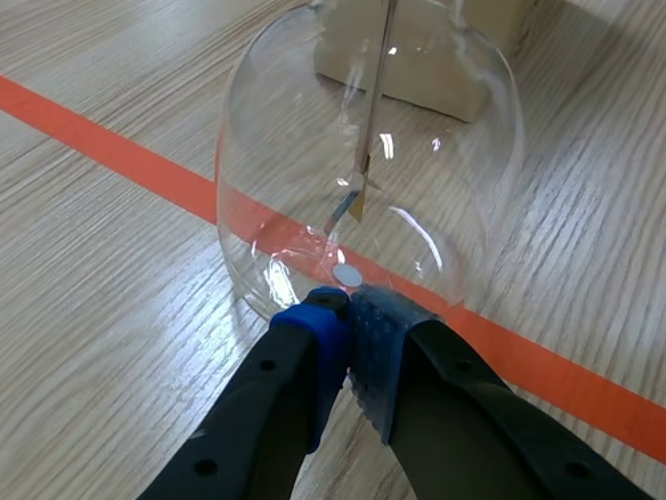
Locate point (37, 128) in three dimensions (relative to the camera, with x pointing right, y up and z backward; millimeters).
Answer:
(-144, 59, -252)

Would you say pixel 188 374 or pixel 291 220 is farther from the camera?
pixel 291 220

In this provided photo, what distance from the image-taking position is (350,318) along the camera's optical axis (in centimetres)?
12.1

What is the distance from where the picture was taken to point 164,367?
17.1 centimetres

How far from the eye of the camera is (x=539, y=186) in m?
0.245

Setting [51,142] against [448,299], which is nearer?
[448,299]

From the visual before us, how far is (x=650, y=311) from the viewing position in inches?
7.91

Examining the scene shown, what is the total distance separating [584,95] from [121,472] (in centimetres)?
29.2

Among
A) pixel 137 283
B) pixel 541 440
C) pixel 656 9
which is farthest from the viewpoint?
pixel 656 9

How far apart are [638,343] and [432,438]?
0.135m

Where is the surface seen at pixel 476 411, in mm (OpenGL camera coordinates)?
(22, -25, -79)

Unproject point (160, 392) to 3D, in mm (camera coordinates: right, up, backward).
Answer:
(-56, -47, -165)

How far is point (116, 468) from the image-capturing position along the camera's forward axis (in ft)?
0.486

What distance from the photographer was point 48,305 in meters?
0.184

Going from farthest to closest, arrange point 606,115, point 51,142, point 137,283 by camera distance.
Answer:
1. point 606,115
2. point 51,142
3. point 137,283

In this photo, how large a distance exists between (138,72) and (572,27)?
26.9 centimetres

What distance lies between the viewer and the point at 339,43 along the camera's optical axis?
0.131 m

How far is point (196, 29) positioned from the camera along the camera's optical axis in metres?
0.320

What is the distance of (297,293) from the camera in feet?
0.618

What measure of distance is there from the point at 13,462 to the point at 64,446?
0.015 metres

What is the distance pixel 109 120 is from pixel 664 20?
35.4 cm

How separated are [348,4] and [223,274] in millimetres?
110

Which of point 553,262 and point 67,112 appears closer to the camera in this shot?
point 553,262
